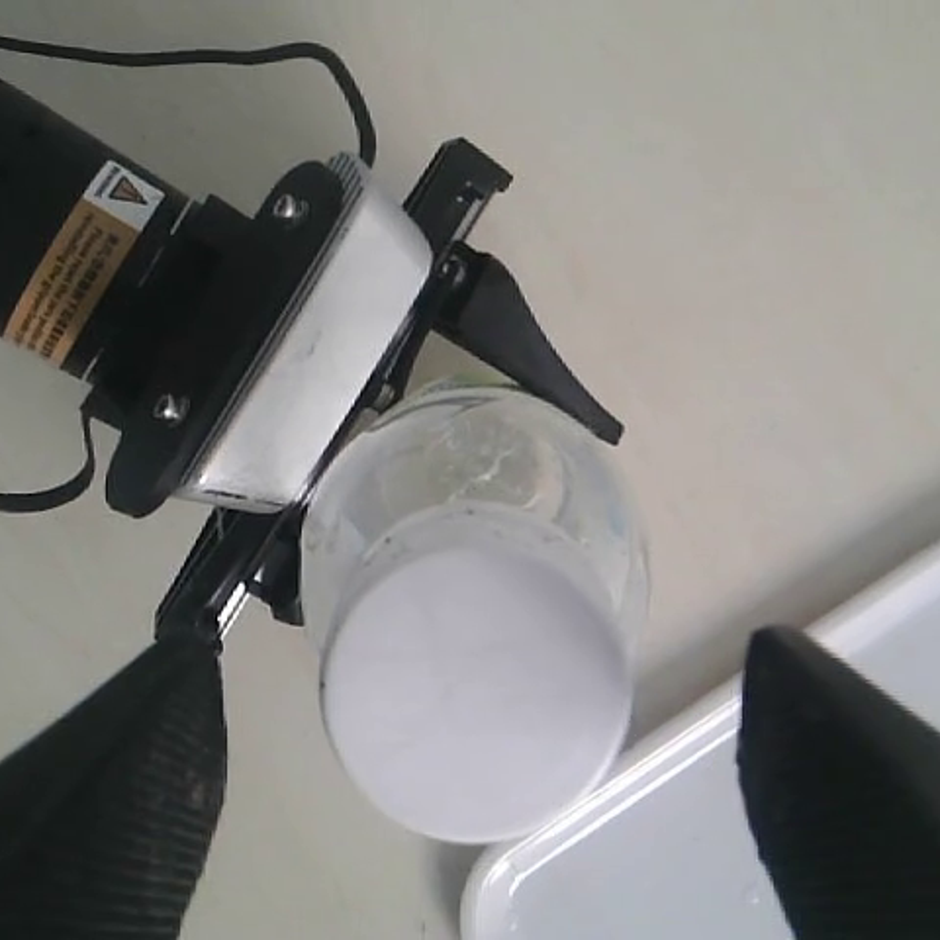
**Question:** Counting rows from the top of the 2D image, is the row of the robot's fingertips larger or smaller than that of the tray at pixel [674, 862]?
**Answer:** smaller

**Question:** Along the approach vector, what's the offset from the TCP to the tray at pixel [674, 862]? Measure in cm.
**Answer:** around 16.0 cm

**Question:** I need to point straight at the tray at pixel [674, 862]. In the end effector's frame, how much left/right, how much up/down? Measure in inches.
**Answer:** 2.7 in right; 7.1 in down

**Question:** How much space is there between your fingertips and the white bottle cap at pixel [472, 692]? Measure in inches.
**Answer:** around 0.3 in

